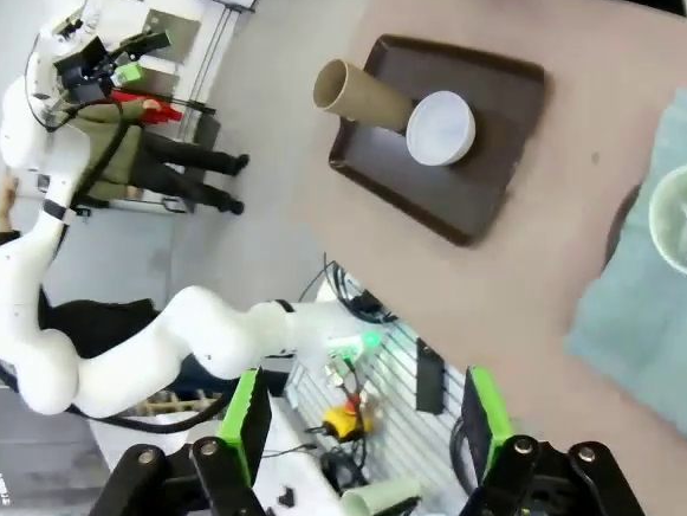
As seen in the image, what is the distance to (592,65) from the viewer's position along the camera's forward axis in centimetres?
46.6

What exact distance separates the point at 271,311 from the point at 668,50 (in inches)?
31.65

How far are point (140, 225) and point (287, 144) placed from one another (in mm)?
2357

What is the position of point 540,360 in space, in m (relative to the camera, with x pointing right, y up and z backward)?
(0.256, -0.132, -0.507)

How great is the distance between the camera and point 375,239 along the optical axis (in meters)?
0.761

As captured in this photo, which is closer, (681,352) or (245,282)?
(681,352)

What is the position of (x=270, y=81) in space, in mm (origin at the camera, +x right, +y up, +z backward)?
(-557, 1327, -3015)

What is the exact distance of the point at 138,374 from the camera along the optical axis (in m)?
0.704

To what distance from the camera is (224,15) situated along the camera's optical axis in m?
3.468

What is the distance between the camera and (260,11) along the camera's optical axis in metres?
3.318

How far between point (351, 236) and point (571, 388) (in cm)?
48.1

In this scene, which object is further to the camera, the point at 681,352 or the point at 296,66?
the point at 296,66

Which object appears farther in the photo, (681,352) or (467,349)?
(467,349)

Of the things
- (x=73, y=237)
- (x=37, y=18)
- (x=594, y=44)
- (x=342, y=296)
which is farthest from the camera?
(x=73, y=237)

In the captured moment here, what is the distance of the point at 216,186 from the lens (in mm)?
3618

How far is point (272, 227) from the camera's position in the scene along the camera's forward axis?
2.797 m

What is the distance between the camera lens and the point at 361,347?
3.100 ft

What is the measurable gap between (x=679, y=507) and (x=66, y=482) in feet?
9.986

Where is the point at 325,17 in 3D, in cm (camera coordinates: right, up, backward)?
(-13.0, 159.3, -253.9)

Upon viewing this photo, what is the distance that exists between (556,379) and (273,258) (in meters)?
2.403

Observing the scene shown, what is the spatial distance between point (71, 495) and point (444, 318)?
2707 millimetres

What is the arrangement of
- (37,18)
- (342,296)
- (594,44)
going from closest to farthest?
(594,44), (342,296), (37,18)

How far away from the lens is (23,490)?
6.079 ft
